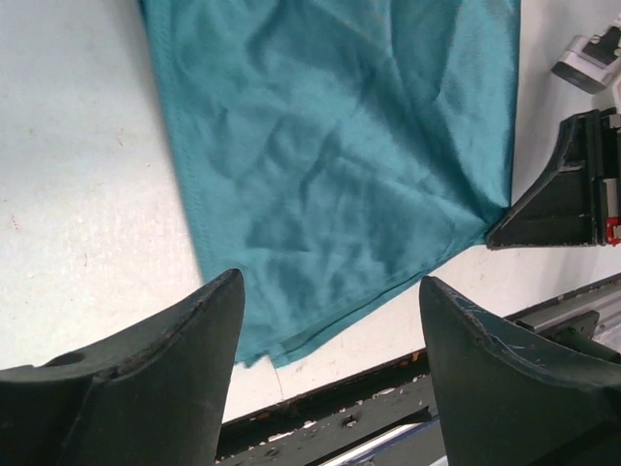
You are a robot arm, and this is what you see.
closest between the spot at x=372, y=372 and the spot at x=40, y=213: The spot at x=40, y=213.
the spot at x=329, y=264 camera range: 0.27 meters.
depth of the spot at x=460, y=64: 0.28 meters.
